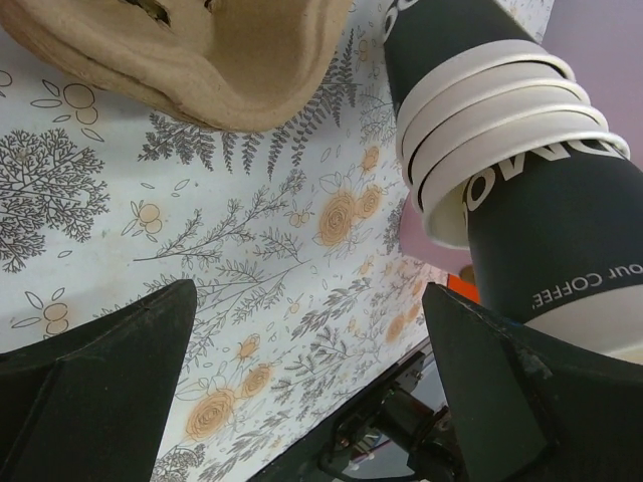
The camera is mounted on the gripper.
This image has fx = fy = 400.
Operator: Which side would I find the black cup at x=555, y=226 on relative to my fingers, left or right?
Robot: Right.
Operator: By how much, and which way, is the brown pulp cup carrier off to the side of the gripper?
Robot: Left 2.4 cm.
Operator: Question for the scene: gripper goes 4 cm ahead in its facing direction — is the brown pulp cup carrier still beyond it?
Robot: Yes.
